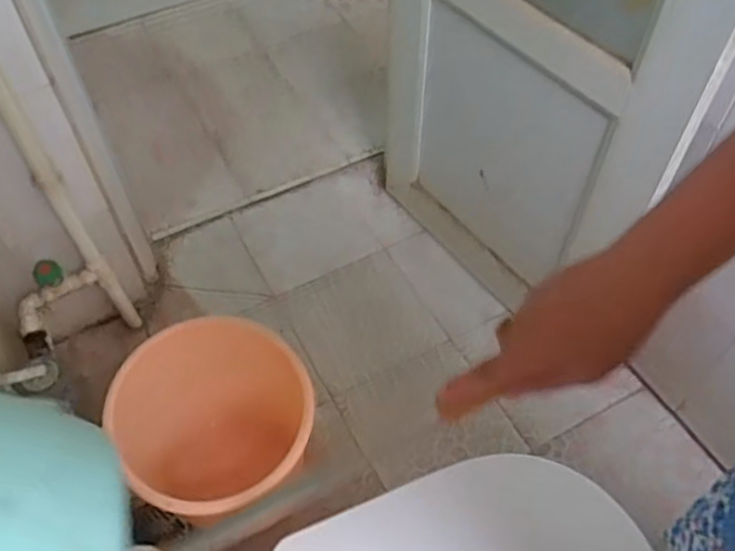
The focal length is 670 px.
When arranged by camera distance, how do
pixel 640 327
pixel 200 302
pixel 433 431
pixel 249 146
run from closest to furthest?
pixel 640 327 → pixel 433 431 → pixel 200 302 → pixel 249 146

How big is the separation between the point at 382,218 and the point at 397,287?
0.207 m

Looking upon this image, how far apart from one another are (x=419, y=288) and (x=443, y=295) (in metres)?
0.058

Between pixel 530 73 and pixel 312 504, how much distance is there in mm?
879

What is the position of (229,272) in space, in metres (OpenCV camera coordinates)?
(-0.327, -0.008, 1.577)

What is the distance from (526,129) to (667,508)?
731 millimetres

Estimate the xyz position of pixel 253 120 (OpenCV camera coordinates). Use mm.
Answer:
(-321, -438, 1875)

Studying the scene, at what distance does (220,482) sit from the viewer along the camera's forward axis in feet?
4.350

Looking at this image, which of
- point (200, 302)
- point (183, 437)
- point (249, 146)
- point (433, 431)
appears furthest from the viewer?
point (249, 146)

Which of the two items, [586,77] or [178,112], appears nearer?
[586,77]

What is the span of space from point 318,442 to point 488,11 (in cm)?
86.5

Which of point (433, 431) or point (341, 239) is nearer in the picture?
point (433, 431)

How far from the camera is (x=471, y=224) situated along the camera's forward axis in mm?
1492

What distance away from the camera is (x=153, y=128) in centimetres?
177.8

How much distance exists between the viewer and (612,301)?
40.6cm

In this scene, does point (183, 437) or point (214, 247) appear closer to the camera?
point (183, 437)

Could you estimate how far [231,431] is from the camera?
1.324 m

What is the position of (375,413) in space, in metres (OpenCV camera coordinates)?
(0.016, 0.289, 1.399)

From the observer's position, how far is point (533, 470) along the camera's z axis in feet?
2.943

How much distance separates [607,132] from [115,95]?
132.2cm

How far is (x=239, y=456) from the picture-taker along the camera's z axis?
4.419 ft

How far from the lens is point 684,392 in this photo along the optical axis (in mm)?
1365

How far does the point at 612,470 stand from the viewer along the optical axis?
50.64 inches
